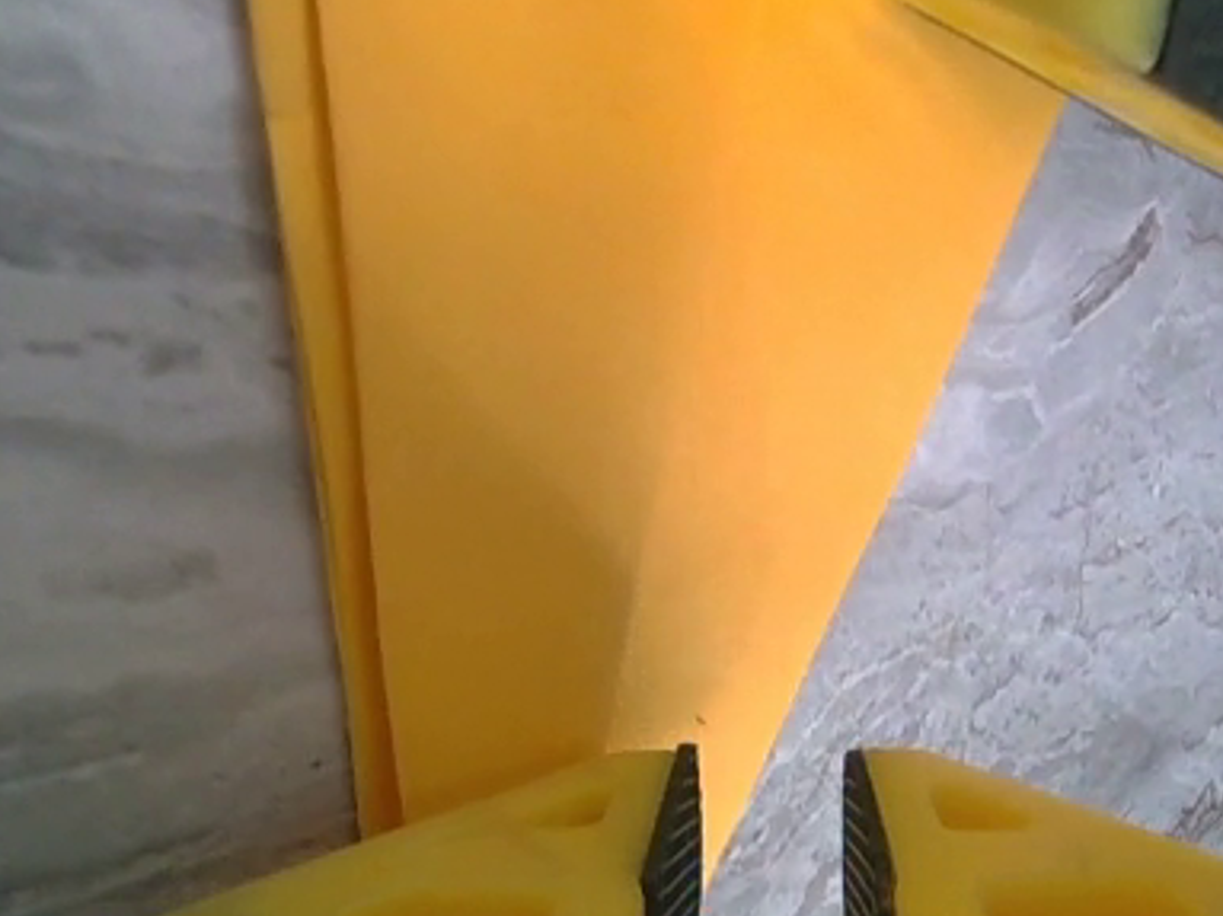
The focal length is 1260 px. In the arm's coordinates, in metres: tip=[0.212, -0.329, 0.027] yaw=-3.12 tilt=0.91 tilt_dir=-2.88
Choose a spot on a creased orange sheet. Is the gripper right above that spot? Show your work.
Creased orange sheet: at (649, 202)
Spot straight below the gripper: (633, 750)
Gap right in the image: about 0.001 m
Gap up in the image: about 0.045 m
Image right, in the arm's axes = (cos(yaw), sin(yaw)) = (cos(-3.12), sin(-3.12)) = (-1.000, -0.022)
Image up, in the arm's axes = (-sin(yaw), cos(yaw)) = (0.022, -1.000)
Move = gap right * image right + gap up * image up = 0.001 * (-1.000, -0.022) + 0.045 * (0.022, -1.000) = (0.000, -0.045) m
Target = tip + move = (0.212, -0.329) + (0.000, -0.045) = (0.212, -0.374) m
Length of the move = sqrt(0.000^2 + (-0.045)^2) = 0.045 m
Lined up (within 0.02 m)? 0.045 >= 0.02, so no
